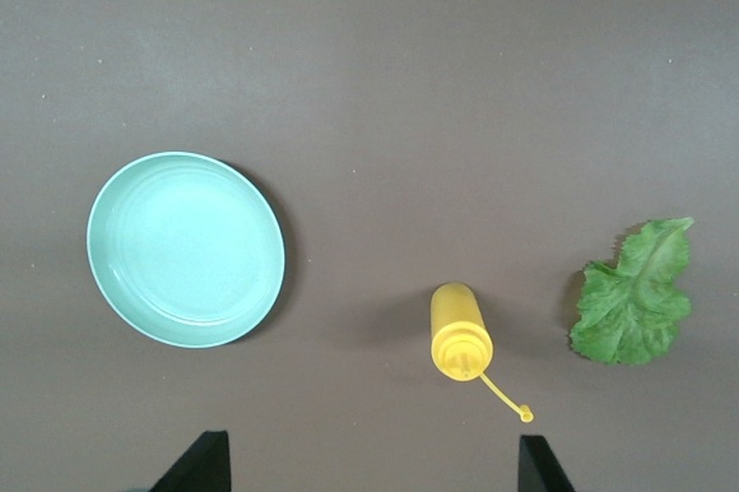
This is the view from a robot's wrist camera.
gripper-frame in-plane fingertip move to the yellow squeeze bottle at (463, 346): right by 52 mm and down by 24 mm
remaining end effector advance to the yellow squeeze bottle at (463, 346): 203 mm
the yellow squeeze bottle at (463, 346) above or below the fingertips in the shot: above
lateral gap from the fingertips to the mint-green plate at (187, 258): left by 217 mm
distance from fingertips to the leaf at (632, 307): 416 mm
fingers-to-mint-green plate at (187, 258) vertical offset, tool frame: up by 28 mm
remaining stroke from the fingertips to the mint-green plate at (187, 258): 353 mm
